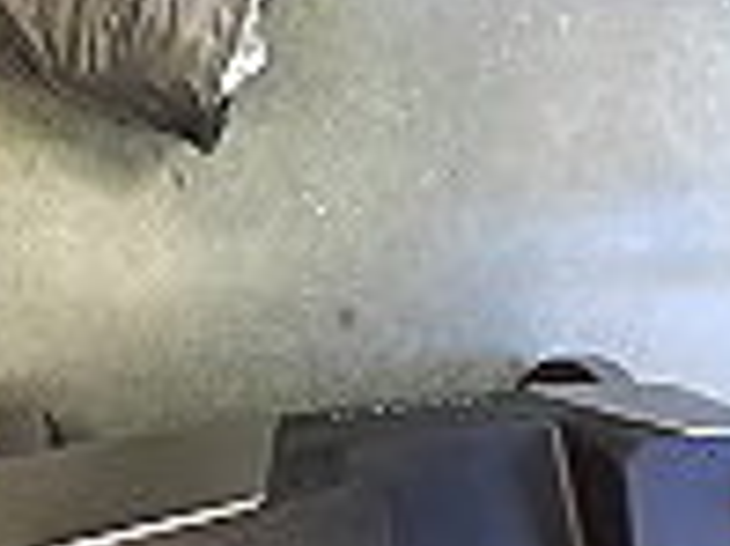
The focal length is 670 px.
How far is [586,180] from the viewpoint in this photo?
2.944 ft

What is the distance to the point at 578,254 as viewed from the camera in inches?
35.09

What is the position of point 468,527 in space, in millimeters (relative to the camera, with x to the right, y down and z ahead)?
(70, 176, 469)

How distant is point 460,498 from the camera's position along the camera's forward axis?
0.473 metres

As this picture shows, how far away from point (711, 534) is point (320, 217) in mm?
418

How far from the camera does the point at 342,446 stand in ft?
1.443

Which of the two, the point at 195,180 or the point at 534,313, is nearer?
the point at 195,180

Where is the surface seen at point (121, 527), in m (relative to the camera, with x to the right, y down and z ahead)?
(-0.120, 0.126, 0.312)

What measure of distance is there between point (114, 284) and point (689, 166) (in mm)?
816

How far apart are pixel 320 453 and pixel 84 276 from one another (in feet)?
0.892

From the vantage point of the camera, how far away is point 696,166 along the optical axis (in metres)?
1.018

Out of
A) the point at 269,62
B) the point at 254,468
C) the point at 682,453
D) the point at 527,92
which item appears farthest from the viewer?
the point at 527,92

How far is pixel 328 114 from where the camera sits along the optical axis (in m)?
0.682

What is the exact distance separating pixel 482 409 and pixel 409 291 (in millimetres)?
225

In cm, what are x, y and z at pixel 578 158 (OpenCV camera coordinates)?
(26.3, -14.2, 89.0)

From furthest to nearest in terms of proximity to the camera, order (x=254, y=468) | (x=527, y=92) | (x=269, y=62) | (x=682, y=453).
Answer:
(x=527, y=92) > (x=269, y=62) > (x=682, y=453) > (x=254, y=468)

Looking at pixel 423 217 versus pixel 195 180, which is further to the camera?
pixel 423 217

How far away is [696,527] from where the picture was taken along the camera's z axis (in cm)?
52.1

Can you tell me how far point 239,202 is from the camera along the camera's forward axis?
2.056 ft

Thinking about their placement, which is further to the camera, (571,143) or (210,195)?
(571,143)

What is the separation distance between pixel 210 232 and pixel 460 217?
0.992 feet

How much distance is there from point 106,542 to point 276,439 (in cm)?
14.0

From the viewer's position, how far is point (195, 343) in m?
0.600
